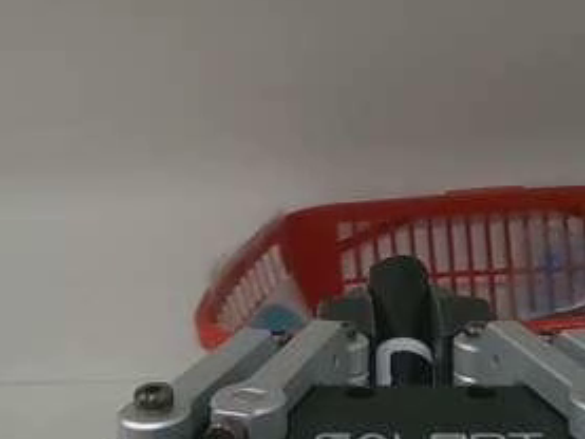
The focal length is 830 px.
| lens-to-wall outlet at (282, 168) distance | Wall outlet not found. |
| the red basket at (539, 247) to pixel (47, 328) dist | 33.0 cm. |
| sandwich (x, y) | Can't see any sandwich. |
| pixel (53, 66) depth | 51.9 cm. |
